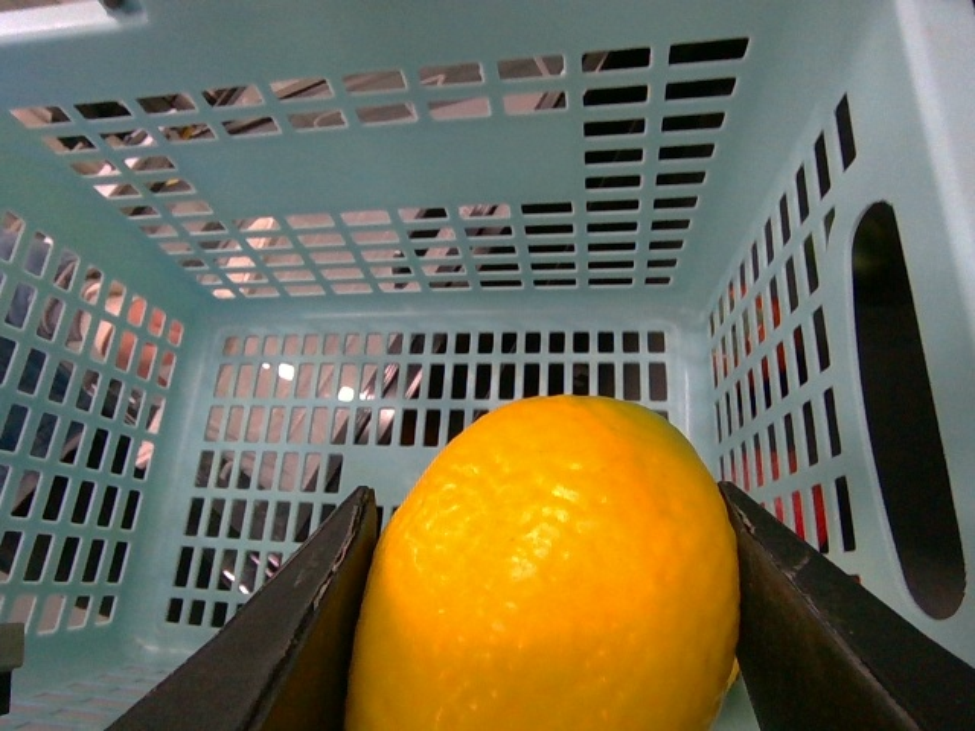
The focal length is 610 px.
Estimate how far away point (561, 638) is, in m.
0.070
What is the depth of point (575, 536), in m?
0.074
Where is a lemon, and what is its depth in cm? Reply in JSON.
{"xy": [556, 565], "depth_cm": 7.3}
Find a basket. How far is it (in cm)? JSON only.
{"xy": [459, 183], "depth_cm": 27.3}
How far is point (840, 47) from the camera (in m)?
0.188
